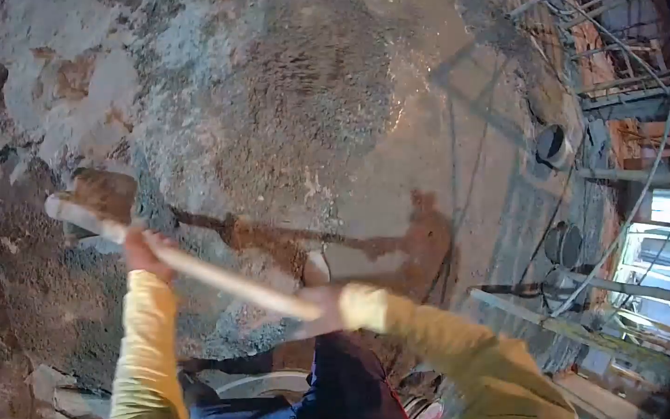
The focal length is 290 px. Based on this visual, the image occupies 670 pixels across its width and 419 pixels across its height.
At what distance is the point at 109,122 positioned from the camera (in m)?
0.614

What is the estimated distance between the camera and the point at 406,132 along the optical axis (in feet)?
3.902

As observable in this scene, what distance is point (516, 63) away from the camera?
4.553ft

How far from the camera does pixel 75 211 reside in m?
0.365

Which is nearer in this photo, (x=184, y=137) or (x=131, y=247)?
(x=131, y=247)

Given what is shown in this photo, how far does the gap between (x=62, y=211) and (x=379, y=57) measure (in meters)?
1.217

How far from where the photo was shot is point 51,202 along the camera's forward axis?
0.349 metres

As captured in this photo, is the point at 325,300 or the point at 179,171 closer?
the point at 325,300

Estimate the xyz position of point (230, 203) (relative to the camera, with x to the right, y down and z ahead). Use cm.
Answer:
(-26.9, -1.4, 70.4)

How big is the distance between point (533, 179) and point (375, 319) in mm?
1603

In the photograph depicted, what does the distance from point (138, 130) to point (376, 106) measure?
88.2 centimetres

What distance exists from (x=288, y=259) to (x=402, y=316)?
621 millimetres

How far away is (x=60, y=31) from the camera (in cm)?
55.2

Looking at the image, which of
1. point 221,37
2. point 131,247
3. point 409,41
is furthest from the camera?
point 409,41

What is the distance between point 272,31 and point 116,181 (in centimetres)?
59.3

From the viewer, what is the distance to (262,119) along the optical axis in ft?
2.503

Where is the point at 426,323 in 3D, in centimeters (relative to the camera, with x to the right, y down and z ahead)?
(13.9, 16.4, 38.1)

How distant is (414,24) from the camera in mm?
1176

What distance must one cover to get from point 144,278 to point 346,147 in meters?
0.838

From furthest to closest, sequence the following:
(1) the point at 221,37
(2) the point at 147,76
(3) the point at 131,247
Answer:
(2) the point at 147,76, (1) the point at 221,37, (3) the point at 131,247

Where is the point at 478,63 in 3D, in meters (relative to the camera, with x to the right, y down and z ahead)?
(0.856, -0.795, 1.328)

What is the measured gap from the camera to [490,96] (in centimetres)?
134.9
